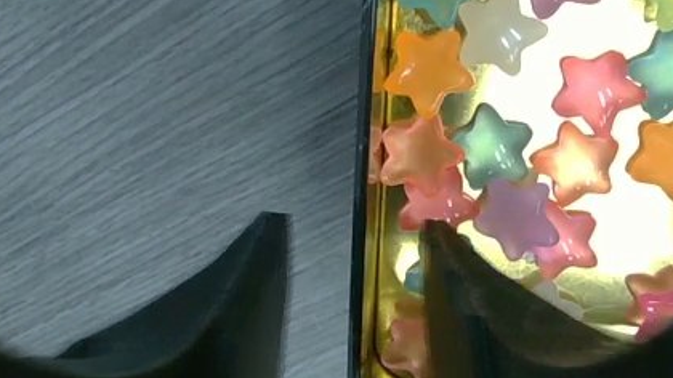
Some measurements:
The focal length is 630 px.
Taken left-right from the claw, the candies located at x=609, y=5 is located 0.058 m to the right.
Along the gripper's pointing direction, the candies located at x=609, y=5 lies ahead of the fingertips by 0.034 m.
